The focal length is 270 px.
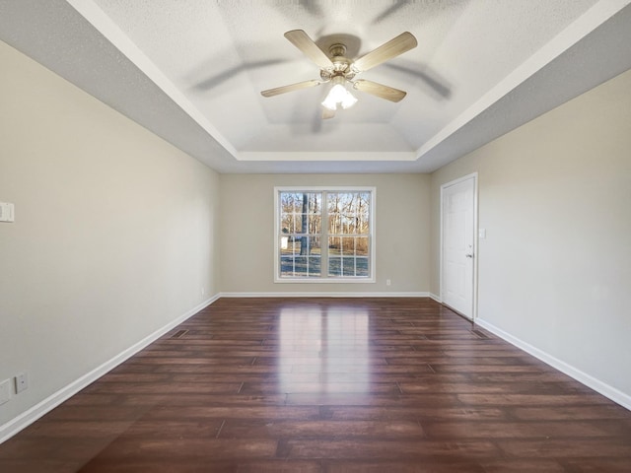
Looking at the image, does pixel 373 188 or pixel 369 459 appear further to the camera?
pixel 373 188

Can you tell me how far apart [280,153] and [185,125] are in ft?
5.14

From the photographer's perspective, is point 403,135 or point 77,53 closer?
point 77,53

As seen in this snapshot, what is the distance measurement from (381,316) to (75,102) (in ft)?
13.1

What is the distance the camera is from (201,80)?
2490 mm

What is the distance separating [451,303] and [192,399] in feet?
13.0

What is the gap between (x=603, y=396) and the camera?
80.9 inches

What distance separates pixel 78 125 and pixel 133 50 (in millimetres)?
759

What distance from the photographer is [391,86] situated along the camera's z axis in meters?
2.85

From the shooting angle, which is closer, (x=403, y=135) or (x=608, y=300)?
(x=608, y=300)

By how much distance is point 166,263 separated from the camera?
132 inches

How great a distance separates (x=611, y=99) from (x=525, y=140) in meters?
0.82

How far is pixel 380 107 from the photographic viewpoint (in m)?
3.44

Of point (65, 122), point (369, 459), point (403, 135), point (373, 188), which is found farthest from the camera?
point (373, 188)

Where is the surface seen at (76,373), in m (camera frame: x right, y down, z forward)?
(-1.84, 1.06, 2.11)

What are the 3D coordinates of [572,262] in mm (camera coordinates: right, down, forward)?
(2200, 224, 2355)

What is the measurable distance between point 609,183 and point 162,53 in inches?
137

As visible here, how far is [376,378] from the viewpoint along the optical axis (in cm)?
229

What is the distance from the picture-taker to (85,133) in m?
2.18

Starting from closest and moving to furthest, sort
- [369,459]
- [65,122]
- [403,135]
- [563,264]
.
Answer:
[369,459] < [65,122] < [563,264] < [403,135]

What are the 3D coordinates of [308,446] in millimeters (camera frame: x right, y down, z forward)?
(-42, 1210, 1580)

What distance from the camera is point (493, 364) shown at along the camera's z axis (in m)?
2.57

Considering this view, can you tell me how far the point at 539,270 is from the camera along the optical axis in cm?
270
